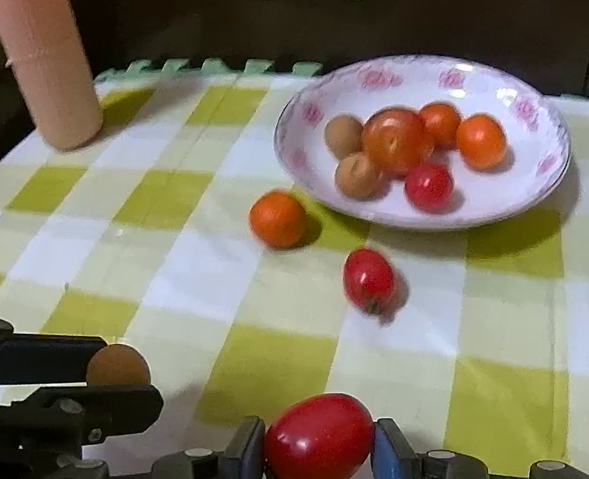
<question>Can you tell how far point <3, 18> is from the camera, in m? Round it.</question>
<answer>Relative to the camera, point <3, 18> sits at a depth of 0.31 m.</answer>
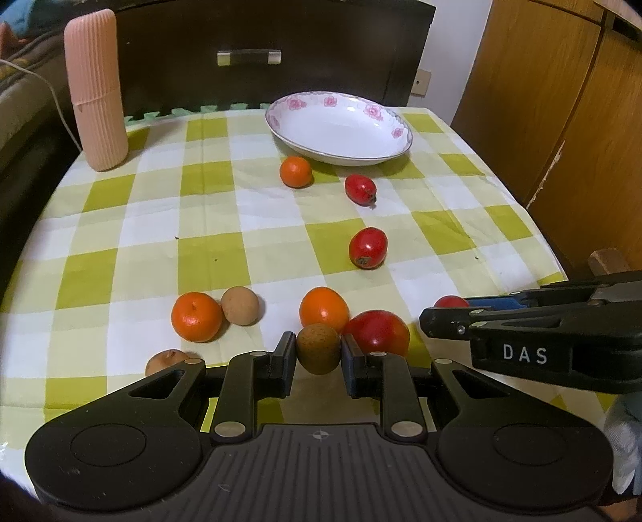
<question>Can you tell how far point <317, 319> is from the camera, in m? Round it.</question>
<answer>Relative to the camera, point <317, 319> sits at a depth of 0.19 m.</answer>
